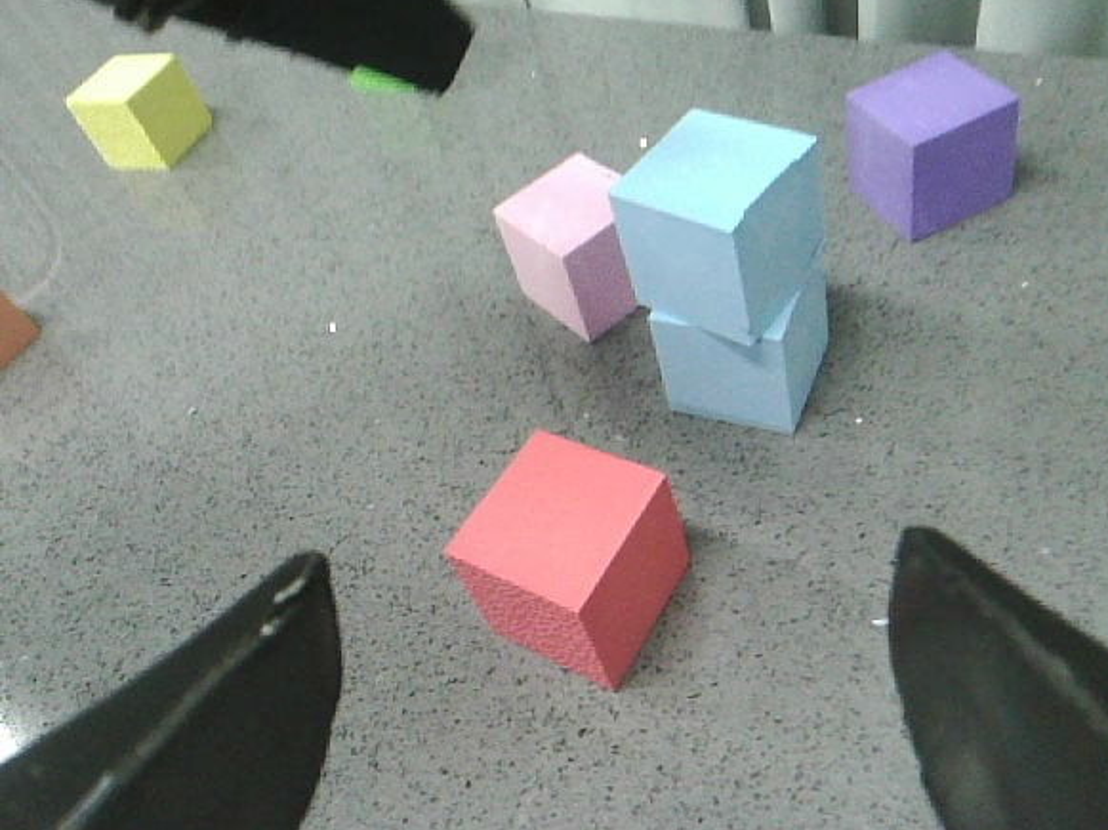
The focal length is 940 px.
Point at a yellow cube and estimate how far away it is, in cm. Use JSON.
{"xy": [140, 109], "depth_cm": 68.5}
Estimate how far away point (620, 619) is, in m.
0.342
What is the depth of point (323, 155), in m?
0.681
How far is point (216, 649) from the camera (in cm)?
8.8
